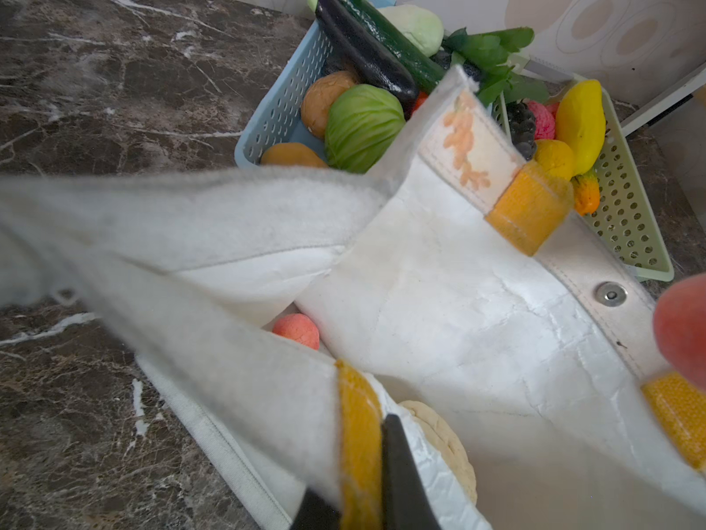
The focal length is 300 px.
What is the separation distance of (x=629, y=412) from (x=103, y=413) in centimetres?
35.8

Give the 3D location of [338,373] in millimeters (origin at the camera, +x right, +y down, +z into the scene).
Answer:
(-4, 28, 83)

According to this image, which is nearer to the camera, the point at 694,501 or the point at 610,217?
the point at 694,501

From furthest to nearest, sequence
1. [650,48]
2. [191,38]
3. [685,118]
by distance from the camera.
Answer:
[685,118]
[650,48]
[191,38]

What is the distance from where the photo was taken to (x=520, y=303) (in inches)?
7.79

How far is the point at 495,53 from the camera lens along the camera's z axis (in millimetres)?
332

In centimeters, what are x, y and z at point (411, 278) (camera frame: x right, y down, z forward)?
(4.2, 0.9, 20.9)

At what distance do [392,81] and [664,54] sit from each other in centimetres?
63.1

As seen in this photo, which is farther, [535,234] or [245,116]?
[245,116]

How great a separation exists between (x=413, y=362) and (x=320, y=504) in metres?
0.20

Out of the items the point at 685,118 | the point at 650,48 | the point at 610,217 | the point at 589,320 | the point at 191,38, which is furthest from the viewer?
the point at 685,118

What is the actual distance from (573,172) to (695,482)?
1.115 ft

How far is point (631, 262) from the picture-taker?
0.37 meters

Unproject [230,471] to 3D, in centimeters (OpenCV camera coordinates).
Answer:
(-9.3, 14.8, 22.9)

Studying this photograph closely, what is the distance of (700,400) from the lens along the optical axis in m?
0.15

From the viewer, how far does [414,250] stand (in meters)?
0.18

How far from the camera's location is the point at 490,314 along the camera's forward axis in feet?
0.70

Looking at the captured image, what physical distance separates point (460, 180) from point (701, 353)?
99 mm

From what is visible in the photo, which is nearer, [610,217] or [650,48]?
[610,217]

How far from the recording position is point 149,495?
0.709ft

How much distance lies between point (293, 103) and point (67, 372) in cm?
29.3

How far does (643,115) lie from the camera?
0.39 metres

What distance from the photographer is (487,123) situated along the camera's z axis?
0.410 feet
